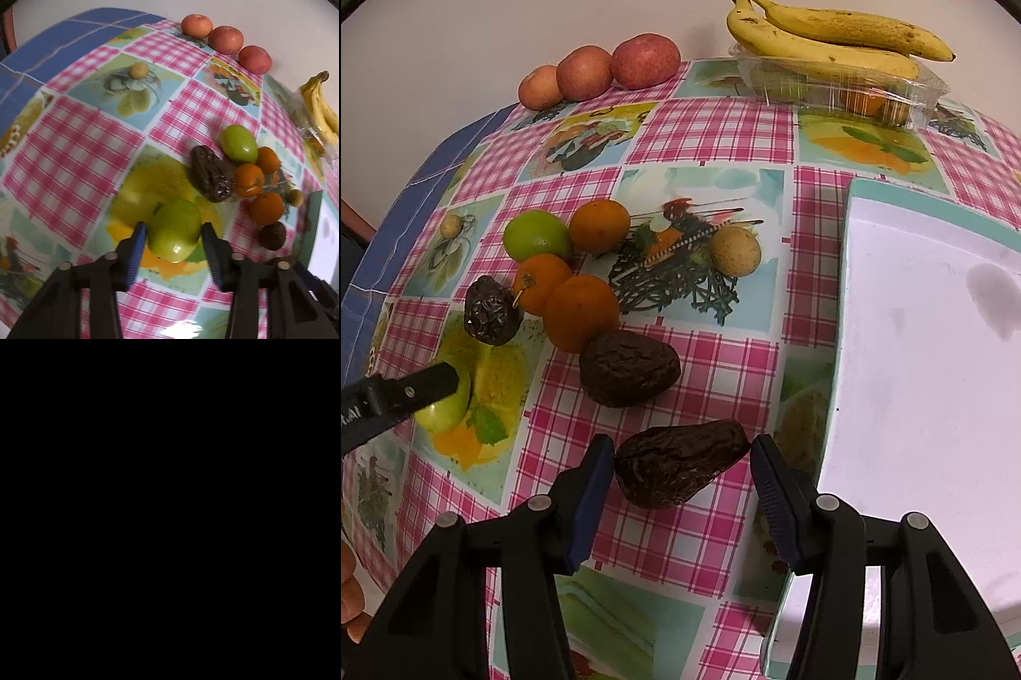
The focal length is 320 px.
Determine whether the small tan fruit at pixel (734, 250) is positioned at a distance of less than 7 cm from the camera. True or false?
False.
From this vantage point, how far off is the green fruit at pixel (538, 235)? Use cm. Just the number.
17.2
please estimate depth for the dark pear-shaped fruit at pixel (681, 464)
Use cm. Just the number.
10.7
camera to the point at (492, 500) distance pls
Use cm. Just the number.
14.6
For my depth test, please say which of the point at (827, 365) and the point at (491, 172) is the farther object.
point at (491, 172)
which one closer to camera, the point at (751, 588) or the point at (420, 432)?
point at (751, 588)
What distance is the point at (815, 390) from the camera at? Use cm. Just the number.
13.4
